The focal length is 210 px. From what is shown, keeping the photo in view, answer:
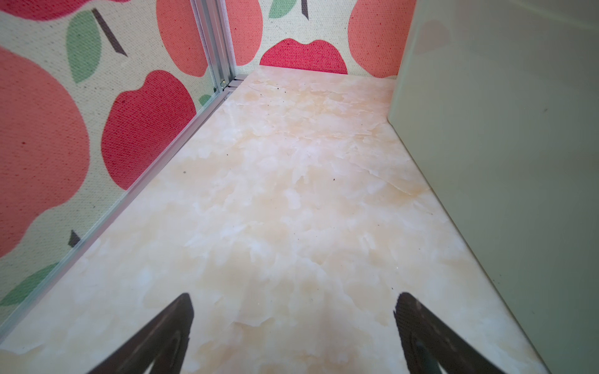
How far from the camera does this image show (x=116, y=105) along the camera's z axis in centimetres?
25.3

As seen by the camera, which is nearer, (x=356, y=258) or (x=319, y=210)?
(x=356, y=258)

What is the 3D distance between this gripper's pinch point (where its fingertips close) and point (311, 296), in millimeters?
67

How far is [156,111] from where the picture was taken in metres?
0.311

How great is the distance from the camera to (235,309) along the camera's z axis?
0.490ft

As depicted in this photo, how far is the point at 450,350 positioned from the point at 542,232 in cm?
11.7

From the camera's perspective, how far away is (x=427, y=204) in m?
0.204

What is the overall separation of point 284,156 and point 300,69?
0.790 ft

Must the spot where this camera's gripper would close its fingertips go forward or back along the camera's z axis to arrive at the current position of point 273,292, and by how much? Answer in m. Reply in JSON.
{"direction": "forward", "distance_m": 0.063}

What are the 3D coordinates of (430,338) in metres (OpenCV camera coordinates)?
(0.047, 0.050, 0.072)

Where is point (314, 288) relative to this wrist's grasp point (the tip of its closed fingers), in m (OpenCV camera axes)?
(0.015, 0.023, 0.064)

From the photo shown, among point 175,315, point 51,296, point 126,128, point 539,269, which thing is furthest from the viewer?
point 126,128

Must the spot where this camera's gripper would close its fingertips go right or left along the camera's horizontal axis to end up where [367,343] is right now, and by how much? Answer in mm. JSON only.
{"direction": "right", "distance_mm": 48}

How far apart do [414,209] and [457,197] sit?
0.035 metres

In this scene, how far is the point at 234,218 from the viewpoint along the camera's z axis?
0.649 feet

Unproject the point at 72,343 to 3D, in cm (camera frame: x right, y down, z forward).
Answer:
(-14.6, 9.9, 13.8)

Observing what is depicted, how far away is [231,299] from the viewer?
0.505 ft

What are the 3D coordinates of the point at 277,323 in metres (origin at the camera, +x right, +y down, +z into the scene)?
(-0.012, 0.090, 0.144)

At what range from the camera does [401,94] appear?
0.829ft

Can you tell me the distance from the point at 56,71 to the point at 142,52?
105 millimetres

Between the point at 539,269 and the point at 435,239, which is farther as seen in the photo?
the point at 435,239

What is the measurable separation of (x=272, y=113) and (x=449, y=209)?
0.805 ft

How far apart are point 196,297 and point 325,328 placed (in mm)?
96

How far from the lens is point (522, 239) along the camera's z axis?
0.439 feet

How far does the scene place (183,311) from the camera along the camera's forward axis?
0.086m

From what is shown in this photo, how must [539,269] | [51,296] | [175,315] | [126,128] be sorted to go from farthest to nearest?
[126,128]
[51,296]
[539,269]
[175,315]

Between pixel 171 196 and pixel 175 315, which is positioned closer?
pixel 175 315
